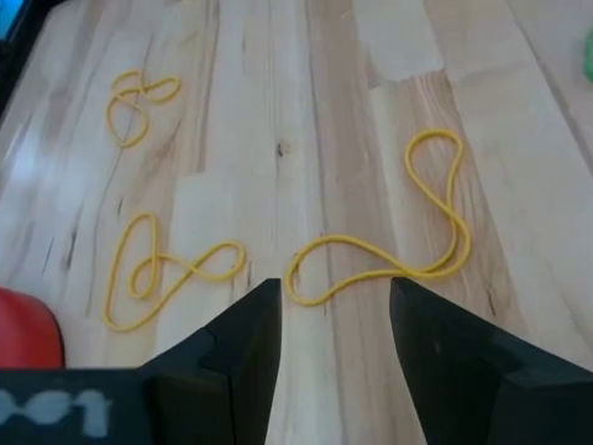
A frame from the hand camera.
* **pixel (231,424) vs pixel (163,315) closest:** Pixel (231,424).
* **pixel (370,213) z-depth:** 20 cm.
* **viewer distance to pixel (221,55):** 31 cm.
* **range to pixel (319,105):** 25 cm.
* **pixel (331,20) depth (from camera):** 28 cm.
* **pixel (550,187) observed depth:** 17 cm.
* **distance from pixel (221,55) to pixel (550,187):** 25 cm.
